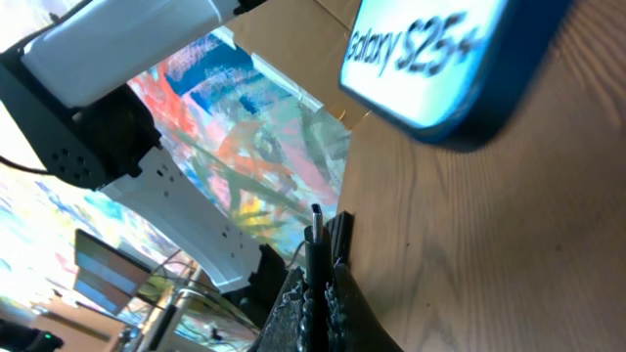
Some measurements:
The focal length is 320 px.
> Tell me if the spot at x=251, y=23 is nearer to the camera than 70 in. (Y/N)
Y
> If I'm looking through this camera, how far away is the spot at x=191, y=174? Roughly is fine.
47 in
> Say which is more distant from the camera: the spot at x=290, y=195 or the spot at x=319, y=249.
the spot at x=290, y=195
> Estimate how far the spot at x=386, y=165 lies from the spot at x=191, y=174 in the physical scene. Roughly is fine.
33 in
